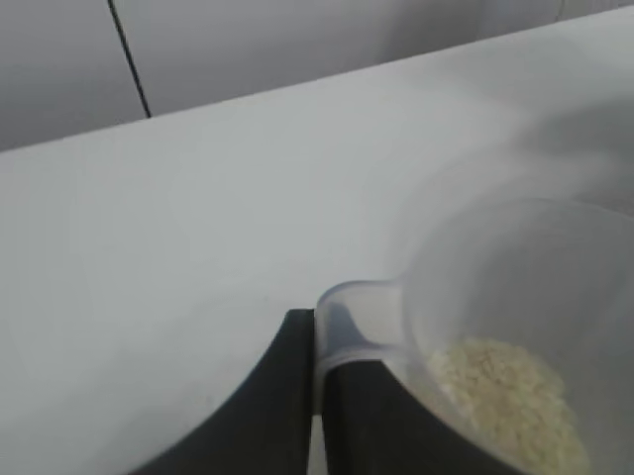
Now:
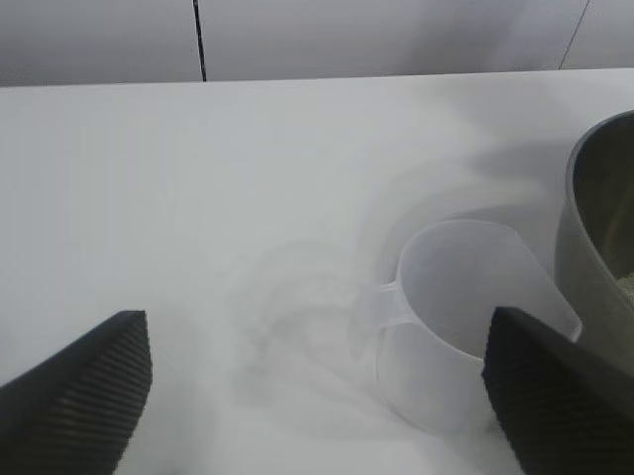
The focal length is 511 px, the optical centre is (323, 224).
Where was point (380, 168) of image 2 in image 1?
[399, 195]
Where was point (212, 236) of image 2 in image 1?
[194, 338]
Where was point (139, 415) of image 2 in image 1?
on the gripper
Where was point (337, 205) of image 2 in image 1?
[356, 256]
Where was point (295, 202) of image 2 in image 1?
[300, 264]
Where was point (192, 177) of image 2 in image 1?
[156, 259]
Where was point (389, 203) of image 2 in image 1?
[425, 238]
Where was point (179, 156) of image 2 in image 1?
[135, 234]
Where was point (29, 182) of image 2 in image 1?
out of view
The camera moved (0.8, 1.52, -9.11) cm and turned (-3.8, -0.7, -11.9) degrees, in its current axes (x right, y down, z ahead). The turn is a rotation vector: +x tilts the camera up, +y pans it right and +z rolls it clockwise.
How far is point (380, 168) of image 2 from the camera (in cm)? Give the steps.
In image 1: (399, 195)
Lens distortion: small
With the camera's turn undone = (399, 195) rotated by (3.8, 0.7, 11.9) degrees = (414, 178)
Disparity in x = 414 − 380 = 34 px
Pixels from centre = 414 − 323 = 91 px
Depth = (focal length × move right − pixels from centre × move ahead) / disparity = (511 × 0.8 − 91 × (-9.11)) / 34 = (408.8 − (-829.01)) / 34 = 1237.81 / 34 = 36.4 cm
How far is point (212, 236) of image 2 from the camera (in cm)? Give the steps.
In image 1: (194, 338)
Lens distortion: small
With the camera's turn undone = (194, 338) rotated by (3.8, 0.7, 11.9) degrees = (185, 275)
Disparity in y = 275 − 236 = 39 px
Pixels from centre = 275 − 224 = 51 px
Depth = (focal length × move down − pixels from centre × move ahead) / disparity = (511 × 1.52 − 51 × (-9.11)) / 39 = (776.72 − (-464.61)) / 39 = 1241.33 / 39 = 31.8 cm
